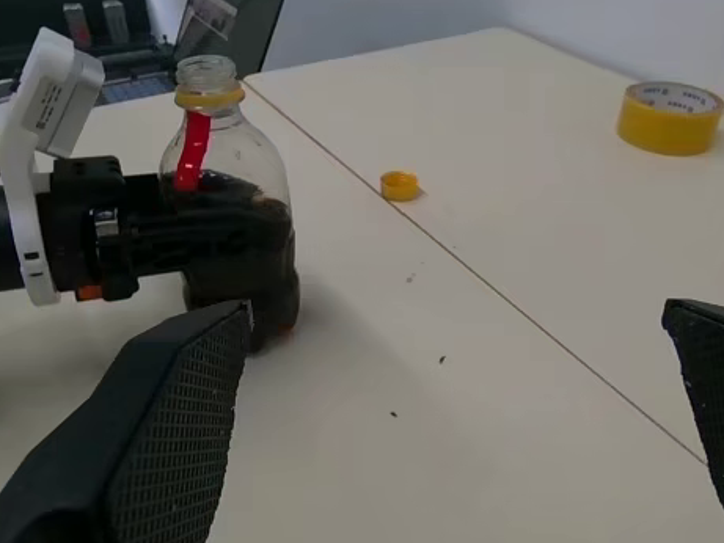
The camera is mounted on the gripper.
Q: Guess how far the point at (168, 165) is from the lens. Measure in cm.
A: 30.4 centimeters from the camera.
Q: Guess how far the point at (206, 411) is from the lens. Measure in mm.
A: Around 84 millimeters.
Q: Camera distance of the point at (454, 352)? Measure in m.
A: Close to 0.352 meters.
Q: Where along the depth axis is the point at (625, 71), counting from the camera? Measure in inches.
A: Roughly 27.9 inches.
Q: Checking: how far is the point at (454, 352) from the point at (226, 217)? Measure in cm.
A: Straight line: 14.8 centimeters.
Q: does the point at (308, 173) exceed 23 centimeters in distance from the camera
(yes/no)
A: yes
